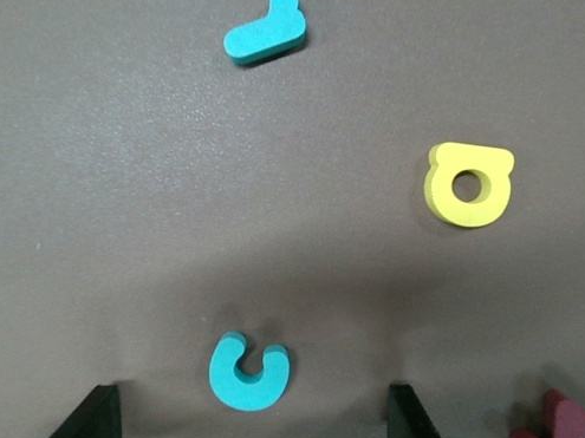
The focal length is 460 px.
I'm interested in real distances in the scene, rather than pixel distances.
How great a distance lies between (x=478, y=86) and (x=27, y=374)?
171 millimetres

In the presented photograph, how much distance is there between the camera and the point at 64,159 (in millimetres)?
144

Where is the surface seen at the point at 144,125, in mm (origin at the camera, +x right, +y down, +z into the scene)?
(-47, -29, 144)

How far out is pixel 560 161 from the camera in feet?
0.480

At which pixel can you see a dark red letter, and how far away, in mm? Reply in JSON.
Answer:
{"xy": [563, 436], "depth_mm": 144}

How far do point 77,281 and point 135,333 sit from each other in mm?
25

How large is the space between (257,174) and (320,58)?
4.1 centimetres

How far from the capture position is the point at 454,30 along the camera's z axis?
144mm

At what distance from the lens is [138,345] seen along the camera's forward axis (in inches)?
5.74

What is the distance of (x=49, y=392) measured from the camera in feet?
0.478

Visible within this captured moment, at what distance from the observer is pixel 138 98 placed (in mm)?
143

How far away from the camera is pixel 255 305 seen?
14.6cm

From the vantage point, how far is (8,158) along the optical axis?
0.143 metres

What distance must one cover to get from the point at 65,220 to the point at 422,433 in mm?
122

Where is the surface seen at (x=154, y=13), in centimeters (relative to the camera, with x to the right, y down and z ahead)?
(-4.3, -6.5, 14.2)
